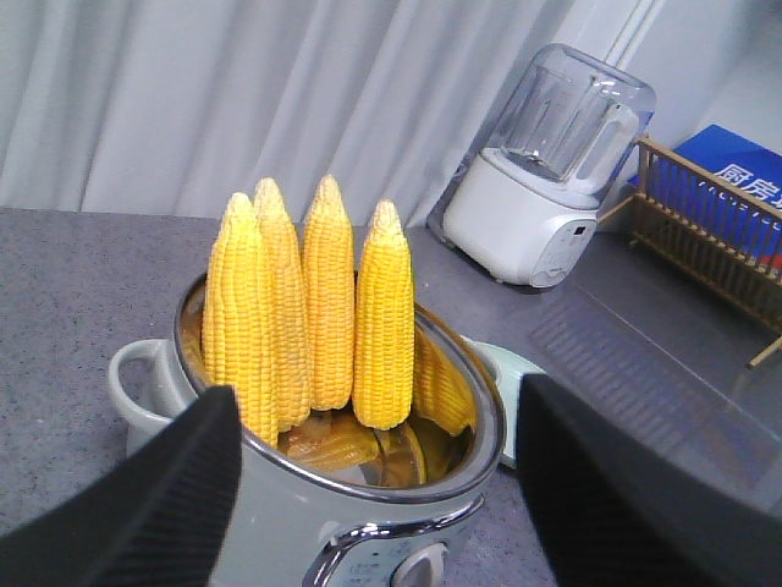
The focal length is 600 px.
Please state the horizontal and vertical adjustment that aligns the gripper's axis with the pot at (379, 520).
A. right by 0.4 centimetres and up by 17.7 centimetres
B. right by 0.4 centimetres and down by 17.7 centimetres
B

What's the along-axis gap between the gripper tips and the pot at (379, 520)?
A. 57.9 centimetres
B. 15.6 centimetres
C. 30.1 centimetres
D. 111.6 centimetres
B

